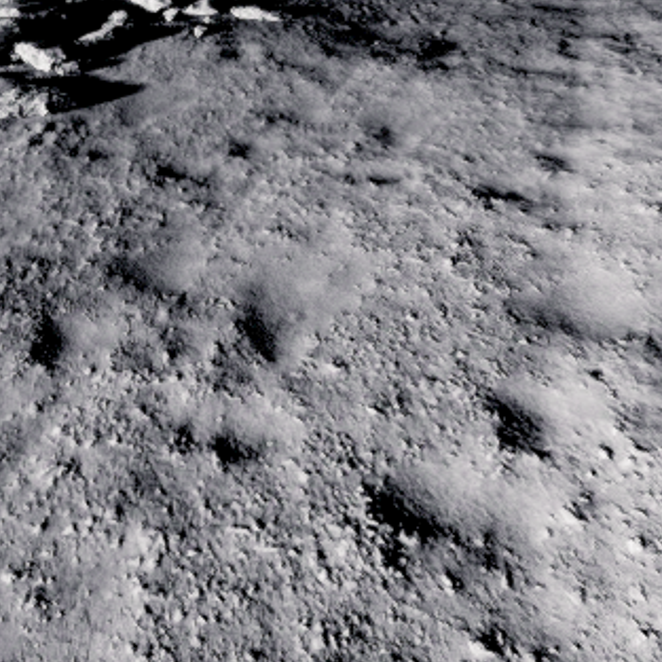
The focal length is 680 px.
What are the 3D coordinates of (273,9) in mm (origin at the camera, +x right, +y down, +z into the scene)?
(-1231, -6939, 13708)

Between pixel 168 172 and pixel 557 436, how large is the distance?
20.1ft

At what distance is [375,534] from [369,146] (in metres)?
5.72

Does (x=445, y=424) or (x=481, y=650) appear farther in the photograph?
(x=445, y=424)

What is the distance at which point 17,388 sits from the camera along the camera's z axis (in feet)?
19.2

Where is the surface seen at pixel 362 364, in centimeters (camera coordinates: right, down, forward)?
(25, 24, 554)

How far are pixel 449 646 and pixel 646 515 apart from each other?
1379 mm

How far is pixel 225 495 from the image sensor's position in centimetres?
475

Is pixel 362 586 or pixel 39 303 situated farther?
pixel 39 303

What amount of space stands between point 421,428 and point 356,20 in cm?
1128

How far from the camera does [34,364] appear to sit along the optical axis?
6059mm

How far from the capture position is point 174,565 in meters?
4.39

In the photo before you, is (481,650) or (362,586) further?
(362,586)

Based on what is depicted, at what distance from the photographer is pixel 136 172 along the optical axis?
346 inches

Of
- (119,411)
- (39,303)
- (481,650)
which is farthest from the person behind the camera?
(39,303)

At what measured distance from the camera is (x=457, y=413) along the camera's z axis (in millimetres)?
5015

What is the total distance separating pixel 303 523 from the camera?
450 centimetres

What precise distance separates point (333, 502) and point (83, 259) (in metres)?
4.27

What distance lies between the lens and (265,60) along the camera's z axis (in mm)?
11762

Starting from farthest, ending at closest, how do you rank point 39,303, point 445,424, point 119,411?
point 39,303 → point 119,411 → point 445,424

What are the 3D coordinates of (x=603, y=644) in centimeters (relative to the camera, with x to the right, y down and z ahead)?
(136, 153, 368)

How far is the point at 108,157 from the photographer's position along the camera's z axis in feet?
30.1

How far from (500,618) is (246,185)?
5.93 meters
